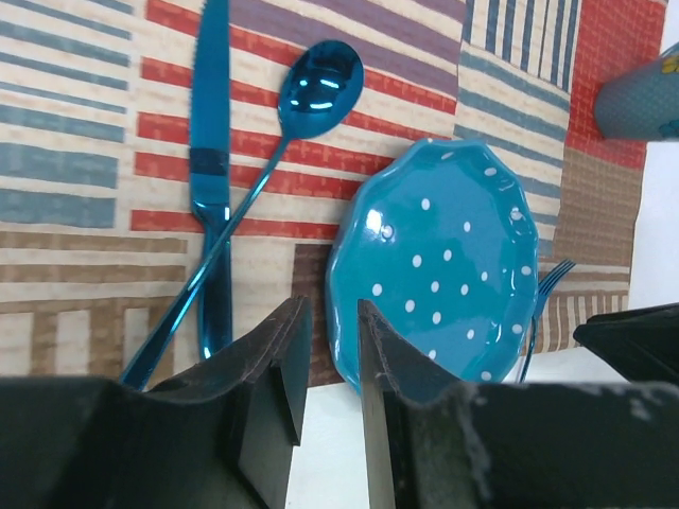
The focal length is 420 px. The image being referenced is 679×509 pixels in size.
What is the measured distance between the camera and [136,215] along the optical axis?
192 millimetres

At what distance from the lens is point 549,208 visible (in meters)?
0.363

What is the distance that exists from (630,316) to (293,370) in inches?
11.36

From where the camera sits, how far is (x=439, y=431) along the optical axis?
0.119 ft

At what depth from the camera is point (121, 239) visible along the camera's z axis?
19.0cm

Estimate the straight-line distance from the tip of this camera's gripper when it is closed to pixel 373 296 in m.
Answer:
0.115

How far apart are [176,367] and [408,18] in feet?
0.813

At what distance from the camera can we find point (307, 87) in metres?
0.209

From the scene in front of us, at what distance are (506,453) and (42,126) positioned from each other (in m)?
0.203

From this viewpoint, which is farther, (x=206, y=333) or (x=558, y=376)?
(x=558, y=376)

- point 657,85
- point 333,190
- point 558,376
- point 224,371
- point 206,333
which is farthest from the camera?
point 558,376

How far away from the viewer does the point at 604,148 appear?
402 mm

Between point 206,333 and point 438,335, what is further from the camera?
point 438,335

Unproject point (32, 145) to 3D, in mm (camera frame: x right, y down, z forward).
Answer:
(-120, -49, 168)

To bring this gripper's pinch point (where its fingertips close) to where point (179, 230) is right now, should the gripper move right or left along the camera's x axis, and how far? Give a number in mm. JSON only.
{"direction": "left", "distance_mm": 69}

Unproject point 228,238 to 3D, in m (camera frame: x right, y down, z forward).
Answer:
(-0.051, -0.014, 0.209)

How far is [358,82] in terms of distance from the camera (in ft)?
0.727

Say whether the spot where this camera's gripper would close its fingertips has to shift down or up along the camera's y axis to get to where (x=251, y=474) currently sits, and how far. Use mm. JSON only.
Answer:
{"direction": "down", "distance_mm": 19}

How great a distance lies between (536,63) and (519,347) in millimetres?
230

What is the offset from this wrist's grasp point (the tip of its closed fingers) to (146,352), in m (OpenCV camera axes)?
(-0.080, 0.024, 0.044)

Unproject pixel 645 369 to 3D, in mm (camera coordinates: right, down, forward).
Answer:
(209, 68, 268)

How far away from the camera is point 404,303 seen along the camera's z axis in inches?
10.83

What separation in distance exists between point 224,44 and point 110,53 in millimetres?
51

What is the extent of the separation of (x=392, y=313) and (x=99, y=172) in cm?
18.0

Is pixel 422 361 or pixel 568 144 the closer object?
pixel 422 361

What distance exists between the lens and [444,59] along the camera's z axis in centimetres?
27.8

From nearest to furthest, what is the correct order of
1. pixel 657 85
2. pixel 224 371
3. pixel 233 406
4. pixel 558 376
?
pixel 233 406 → pixel 224 371 → pixel 657 85 → pixel 558 376
